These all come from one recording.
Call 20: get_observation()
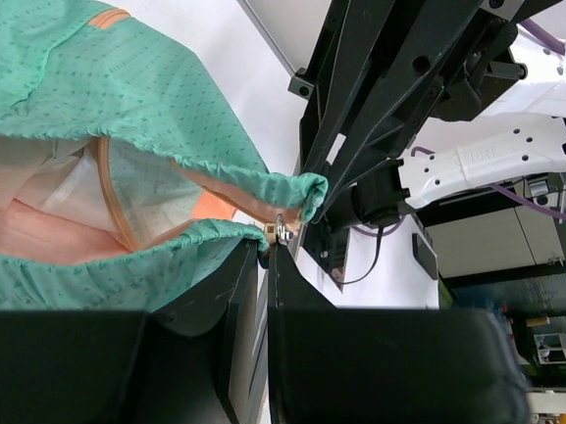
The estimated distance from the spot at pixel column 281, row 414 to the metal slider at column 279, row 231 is 11.8 cm.
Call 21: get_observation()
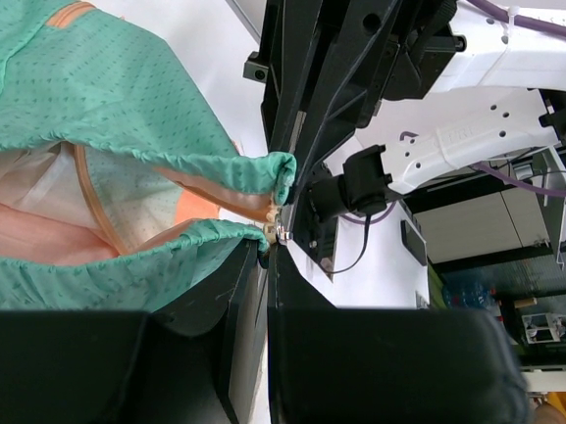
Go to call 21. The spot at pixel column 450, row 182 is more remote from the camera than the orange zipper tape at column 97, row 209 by 318.7 cm.
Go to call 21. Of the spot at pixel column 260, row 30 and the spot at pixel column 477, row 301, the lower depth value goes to the spot at pixel column 260, row 30.
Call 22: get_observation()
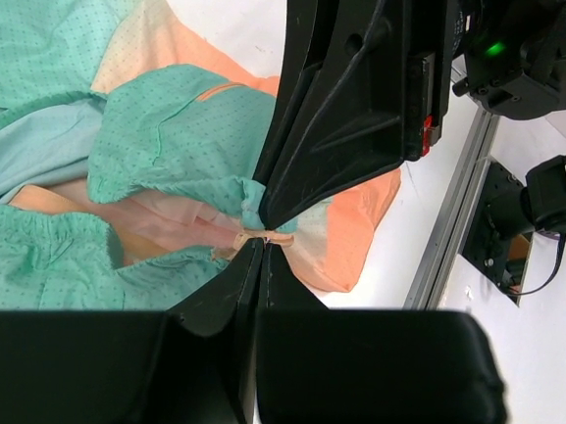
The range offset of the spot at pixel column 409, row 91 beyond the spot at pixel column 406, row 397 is 14.2 cm.
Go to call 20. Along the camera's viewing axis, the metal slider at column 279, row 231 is 14.7 cm out.
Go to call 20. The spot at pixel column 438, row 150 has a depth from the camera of 84.1 cm.
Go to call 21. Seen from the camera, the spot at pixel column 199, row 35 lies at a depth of 51.6 cm.
